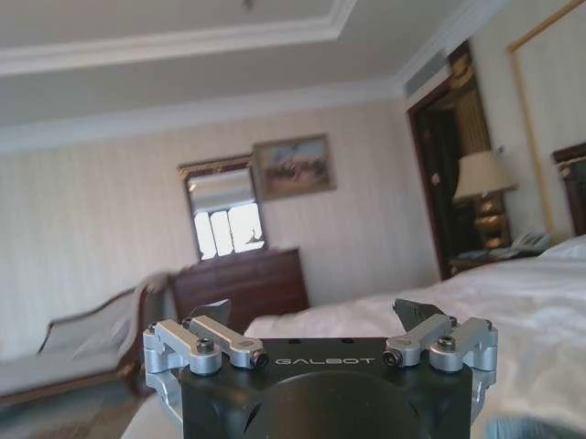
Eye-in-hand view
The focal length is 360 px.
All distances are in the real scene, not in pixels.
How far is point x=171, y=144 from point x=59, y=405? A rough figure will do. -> 2.5 m
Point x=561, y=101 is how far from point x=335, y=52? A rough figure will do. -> 1.8 m
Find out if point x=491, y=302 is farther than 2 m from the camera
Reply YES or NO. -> NO
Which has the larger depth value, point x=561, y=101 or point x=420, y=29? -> point x=420, y=29
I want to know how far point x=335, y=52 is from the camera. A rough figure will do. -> 3.1 m
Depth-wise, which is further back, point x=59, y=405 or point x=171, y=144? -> point x=171, y=144
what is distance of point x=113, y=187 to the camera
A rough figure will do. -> 3.5 m
